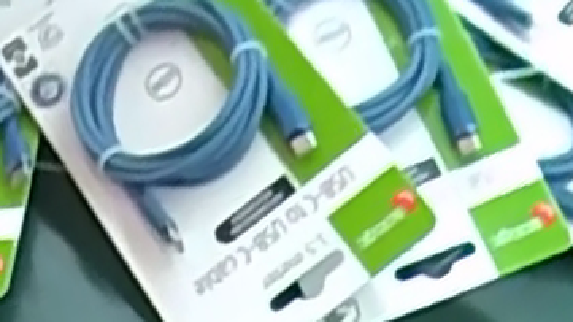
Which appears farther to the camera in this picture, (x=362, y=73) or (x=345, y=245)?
(x=362, y=73)

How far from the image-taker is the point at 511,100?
479 millimetres

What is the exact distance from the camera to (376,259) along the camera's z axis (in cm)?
40.7

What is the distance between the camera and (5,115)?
0.47m

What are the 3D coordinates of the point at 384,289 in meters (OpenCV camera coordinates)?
(0.036, 0.047, 0.439)

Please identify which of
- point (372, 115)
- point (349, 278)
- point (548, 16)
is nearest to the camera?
point (349, 278)

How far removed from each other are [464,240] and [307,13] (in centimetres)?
11.1

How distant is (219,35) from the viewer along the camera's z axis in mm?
454

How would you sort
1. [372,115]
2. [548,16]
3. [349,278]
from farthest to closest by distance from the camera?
[548,16] > [372,115] > [349,278]

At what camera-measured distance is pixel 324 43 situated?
0.48 meters

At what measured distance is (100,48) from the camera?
1.515 feet

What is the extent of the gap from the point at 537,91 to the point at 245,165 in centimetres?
14.2

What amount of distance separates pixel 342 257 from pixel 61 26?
157mm

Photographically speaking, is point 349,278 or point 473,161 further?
point 473,161

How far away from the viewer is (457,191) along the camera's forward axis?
44.7cm

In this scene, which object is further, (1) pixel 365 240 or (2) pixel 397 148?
(2) pixel 397 148

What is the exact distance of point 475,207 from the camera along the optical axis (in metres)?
0.45

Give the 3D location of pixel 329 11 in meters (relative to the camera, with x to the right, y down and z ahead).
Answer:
(0.017, -0.060, 0.476)

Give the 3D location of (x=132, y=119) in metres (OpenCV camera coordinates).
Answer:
(-0.060, -0.016, 0.457)

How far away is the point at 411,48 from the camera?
0.46m

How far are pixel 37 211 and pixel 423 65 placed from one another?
0.16 metres

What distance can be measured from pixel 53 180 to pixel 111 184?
0.181ft

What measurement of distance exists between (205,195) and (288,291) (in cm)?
4.9
